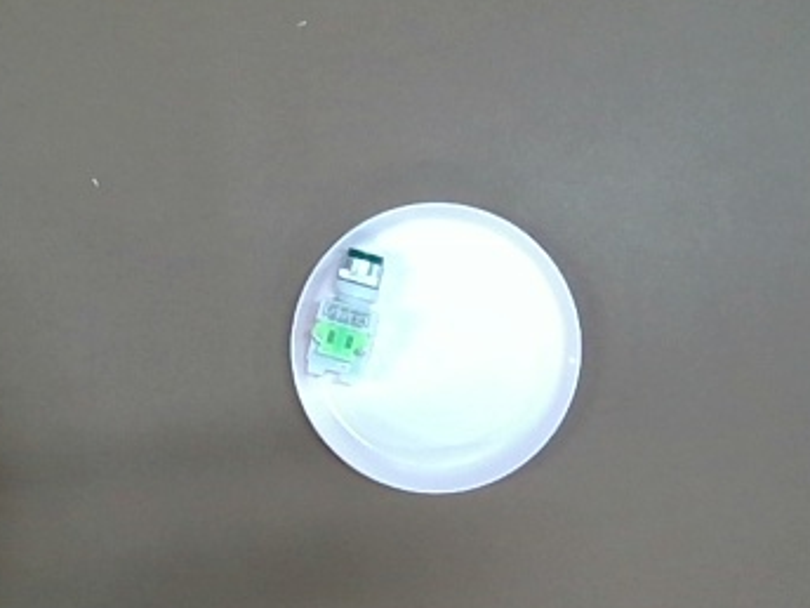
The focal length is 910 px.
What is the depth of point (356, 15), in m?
0.571
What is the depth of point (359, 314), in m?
0.567
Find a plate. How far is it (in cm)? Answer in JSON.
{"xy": [460, 394], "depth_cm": 59.7}
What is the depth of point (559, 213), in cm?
58.3
